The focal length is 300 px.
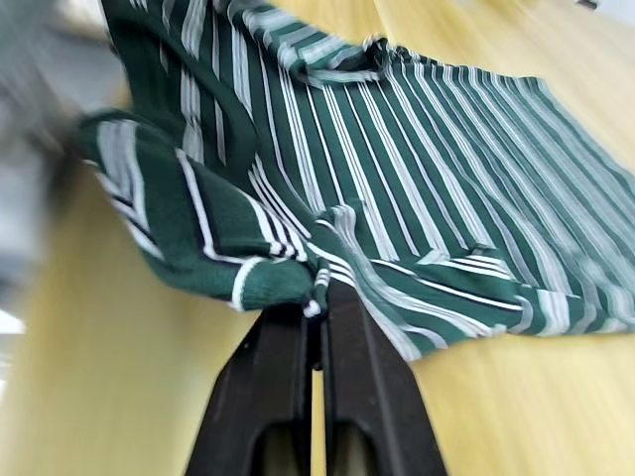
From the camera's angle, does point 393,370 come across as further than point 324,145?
No

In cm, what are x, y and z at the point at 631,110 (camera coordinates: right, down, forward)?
(45.4, -21.1, 42.4)

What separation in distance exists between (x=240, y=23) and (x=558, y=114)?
1.152ft

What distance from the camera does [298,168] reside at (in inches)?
7.70

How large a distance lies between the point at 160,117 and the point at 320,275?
0.163 meters

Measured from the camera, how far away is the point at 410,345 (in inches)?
6.09

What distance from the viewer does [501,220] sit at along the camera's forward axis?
0.702 ft

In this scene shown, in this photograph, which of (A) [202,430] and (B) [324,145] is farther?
(B) [324,145]

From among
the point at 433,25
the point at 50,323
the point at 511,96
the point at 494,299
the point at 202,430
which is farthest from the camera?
the point at 433,25

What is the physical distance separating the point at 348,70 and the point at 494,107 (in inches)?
6.28

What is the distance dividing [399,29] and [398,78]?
0.531ft

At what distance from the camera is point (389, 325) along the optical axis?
154mm

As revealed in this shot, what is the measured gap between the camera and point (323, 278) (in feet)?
0.265

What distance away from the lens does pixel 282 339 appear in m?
0.065

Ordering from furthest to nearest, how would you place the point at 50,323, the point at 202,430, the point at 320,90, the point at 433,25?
the point at 433,25
the point at 320,90
the point at 50,323
the point at 202,430

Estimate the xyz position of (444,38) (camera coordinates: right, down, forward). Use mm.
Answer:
(171, -296, 409)

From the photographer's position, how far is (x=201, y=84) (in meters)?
0.209

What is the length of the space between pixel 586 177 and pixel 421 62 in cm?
19.7

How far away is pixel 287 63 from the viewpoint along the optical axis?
0.812 feet

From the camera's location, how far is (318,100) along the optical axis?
241 mm

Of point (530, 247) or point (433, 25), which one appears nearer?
point (530, 247)

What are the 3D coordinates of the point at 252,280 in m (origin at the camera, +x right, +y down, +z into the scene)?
(-0.016, 0.006, 0.071)

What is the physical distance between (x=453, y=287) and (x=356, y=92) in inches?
7.34
